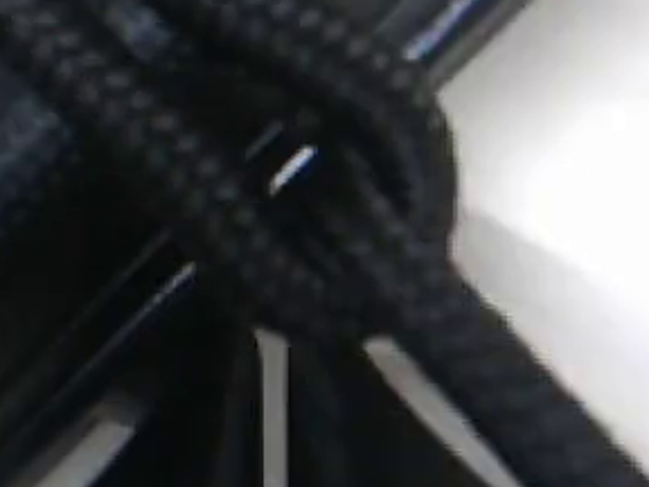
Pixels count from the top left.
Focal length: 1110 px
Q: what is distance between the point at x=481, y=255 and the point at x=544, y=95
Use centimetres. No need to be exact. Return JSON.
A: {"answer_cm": 2}
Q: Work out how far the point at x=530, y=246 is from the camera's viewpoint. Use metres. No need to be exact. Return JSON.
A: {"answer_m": 0.14}
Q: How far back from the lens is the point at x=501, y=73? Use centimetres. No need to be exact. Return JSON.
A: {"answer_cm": 14}
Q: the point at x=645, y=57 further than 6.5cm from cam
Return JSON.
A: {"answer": true}
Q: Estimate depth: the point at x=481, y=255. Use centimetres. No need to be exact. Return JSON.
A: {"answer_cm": 14}
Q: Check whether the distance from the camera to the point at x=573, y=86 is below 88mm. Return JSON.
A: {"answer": false}
